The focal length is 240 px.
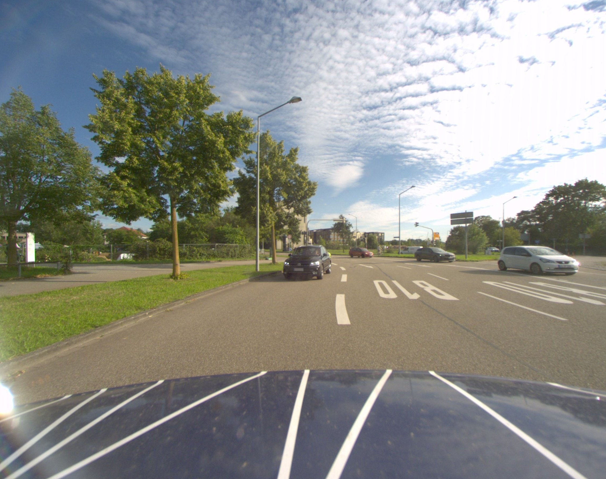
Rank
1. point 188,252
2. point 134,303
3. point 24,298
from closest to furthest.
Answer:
point 134,303
point 24,298
point 188,252

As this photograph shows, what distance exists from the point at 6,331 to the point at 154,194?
653cm

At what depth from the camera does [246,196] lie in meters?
18.2

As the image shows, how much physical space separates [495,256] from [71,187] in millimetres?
24063

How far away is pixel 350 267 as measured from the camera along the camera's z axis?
19423 mm

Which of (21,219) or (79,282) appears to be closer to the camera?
(79,282)

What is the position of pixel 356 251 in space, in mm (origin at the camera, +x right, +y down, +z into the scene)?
(8019, 1787, 35906)

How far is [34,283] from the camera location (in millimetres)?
10198

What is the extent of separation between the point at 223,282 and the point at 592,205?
337ft

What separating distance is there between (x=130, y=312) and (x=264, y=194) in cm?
1323

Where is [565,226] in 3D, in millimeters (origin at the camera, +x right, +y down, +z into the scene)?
(77051, -3724, 69893)

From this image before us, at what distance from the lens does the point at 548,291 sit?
26.9 feet

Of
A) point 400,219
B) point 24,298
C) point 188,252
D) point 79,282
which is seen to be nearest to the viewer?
point 24,298

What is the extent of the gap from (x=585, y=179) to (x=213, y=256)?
95016mm

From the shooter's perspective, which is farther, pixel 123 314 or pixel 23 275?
pixel 23 275

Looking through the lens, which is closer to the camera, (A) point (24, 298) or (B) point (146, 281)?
(A) point (24, 298)

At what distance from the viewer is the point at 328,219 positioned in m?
34.0

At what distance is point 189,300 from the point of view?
730 cm

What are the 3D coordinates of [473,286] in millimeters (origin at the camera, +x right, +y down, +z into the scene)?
(6723, 1860, 9366)

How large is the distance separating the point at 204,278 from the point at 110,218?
4872mm

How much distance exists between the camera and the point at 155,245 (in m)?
25.8

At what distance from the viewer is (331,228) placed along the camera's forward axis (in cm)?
7068

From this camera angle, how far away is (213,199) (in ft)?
35.6
